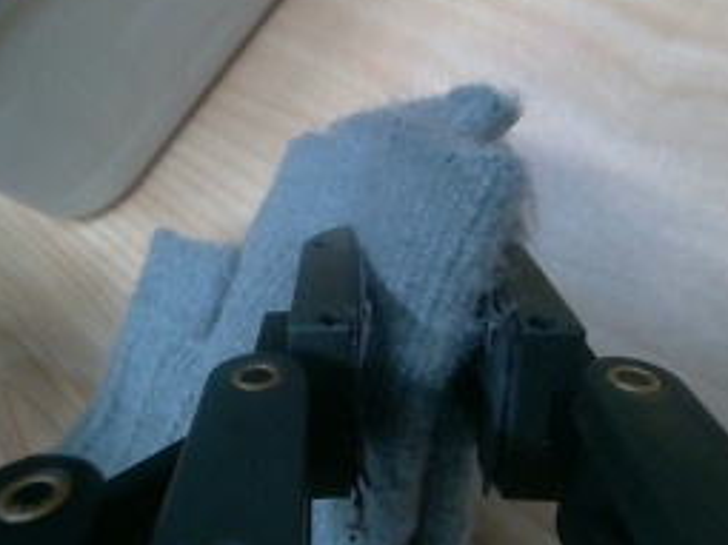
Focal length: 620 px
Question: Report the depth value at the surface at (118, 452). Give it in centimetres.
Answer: Close to 16 centimeters.

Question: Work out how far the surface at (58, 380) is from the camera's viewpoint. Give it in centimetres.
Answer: Its depth is about 19 centimeters.

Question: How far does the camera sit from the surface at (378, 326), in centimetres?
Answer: Roughly 9 centimeters from the viewpoint.

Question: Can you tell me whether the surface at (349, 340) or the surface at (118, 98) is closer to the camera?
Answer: Closer: the surface at (349, 340)

